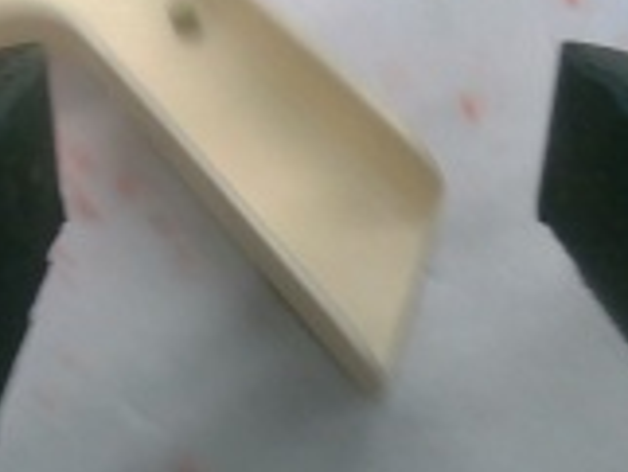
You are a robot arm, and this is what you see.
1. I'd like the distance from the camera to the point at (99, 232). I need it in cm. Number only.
13.9
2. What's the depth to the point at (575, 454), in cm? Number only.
13.3
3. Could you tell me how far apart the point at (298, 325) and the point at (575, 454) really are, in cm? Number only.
4.6
